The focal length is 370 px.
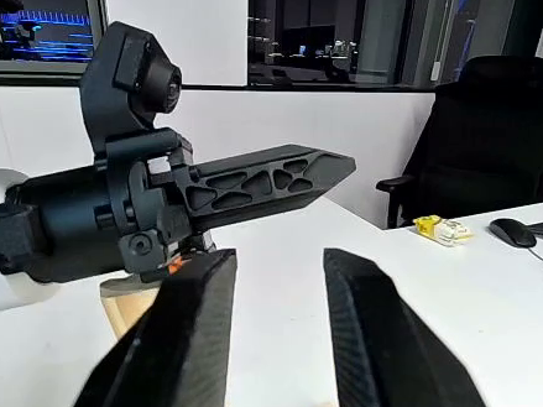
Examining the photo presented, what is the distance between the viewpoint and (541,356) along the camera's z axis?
43.2 centimetres

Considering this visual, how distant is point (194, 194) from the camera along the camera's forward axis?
6.81 inches

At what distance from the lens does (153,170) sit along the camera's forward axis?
0.172 m

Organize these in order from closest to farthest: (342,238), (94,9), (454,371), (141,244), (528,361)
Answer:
(454,371), (141,244), (528,361), (342,238), (94,9)

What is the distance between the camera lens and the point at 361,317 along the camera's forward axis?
0.064 m

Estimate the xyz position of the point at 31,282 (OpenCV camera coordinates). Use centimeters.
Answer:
(-11.0, 3.7, 17.6)

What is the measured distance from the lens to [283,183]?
172 millimetres

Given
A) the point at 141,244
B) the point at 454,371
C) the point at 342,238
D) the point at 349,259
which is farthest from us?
the point at 342,238

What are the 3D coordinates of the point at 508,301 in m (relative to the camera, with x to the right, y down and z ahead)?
(0.362, 0.148, 0.545)

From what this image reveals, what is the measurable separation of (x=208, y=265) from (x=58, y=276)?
12.9 cm

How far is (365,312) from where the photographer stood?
6.5 cm

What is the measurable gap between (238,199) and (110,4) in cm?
125.8

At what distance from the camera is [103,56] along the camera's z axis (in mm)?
180

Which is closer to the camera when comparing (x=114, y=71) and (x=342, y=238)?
(x=114, y=71)

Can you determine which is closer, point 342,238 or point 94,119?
point 94,119

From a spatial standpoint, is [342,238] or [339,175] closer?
[339,175]

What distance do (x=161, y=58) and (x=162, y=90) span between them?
16 mm

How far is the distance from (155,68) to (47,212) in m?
0.081

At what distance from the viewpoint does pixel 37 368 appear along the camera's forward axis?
1.331 feet

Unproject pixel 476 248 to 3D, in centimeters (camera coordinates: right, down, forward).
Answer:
(40.4, 8.7, 71.5)

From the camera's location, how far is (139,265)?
15.5cm

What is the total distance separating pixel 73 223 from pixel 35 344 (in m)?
0.369
